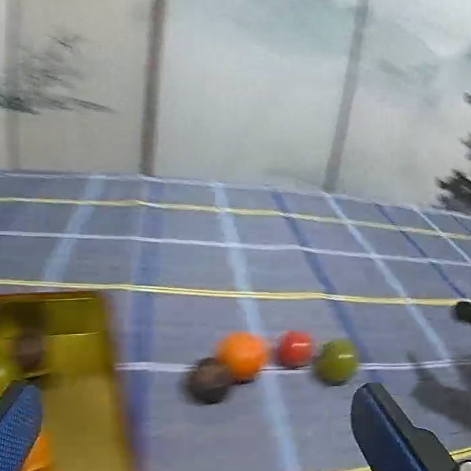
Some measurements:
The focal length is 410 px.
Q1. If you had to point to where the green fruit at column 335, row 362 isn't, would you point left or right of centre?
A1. Left

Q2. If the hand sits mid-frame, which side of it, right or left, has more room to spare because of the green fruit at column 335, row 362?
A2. Left

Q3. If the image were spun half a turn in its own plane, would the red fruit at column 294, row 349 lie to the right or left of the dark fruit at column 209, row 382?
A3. Left

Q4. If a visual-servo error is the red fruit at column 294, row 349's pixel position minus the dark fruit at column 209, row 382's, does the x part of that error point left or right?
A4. Right

